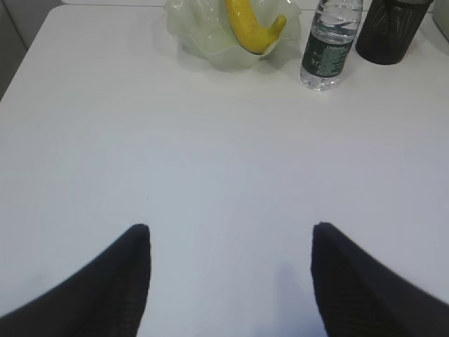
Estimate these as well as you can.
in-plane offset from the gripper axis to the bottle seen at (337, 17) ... 137 mm to the right, 79 mm up
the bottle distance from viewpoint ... 435 mm
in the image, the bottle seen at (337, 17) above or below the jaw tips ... above
